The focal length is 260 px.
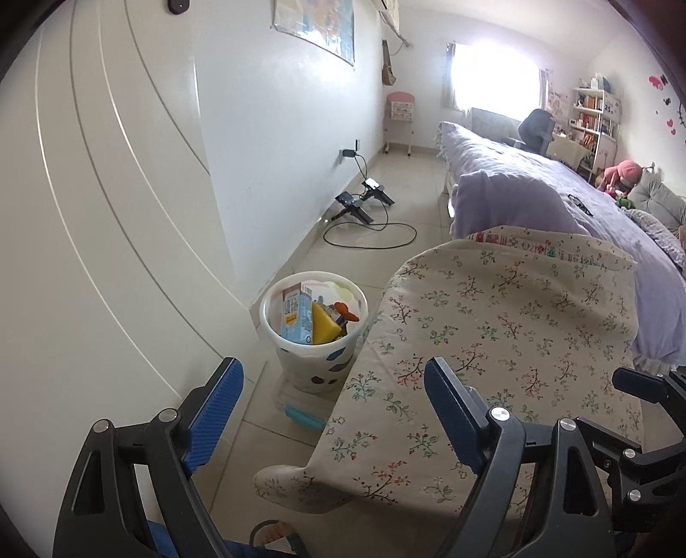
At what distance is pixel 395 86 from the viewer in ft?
7.79

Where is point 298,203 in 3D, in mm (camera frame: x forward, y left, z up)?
(996, 147, 342)

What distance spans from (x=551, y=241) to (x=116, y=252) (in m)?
0.67

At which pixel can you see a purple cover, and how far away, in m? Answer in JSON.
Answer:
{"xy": [536, 189], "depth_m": 0.375}

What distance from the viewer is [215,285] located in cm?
45.6

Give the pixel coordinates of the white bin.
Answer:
(315, 344)

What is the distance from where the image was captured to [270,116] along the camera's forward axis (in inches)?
26.31

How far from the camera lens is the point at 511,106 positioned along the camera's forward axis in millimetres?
2044

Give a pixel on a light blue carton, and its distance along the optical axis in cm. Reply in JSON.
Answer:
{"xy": [296, 320], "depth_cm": 45.2}

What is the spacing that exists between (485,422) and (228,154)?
2.264 feet

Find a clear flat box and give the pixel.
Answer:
[300,406]

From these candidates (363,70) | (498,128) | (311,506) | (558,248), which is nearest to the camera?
(311,506)

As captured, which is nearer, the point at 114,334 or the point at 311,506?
the point at 114,334

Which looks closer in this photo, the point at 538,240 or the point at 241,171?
the point at 538,240

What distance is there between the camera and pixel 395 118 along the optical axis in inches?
102.13

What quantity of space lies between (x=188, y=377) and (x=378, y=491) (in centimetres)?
34.8

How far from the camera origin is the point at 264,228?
2.606ft

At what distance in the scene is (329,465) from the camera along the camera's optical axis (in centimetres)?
24.8

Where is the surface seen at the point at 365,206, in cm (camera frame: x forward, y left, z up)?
(151.1, -18.0, 49.5)

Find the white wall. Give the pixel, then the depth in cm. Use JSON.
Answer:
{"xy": [279, 150], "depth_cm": 77.3}

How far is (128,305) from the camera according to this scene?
0.842ft

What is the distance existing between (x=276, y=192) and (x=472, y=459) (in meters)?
0.88

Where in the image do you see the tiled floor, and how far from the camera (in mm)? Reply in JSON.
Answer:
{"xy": [412, 206], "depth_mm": 1538}
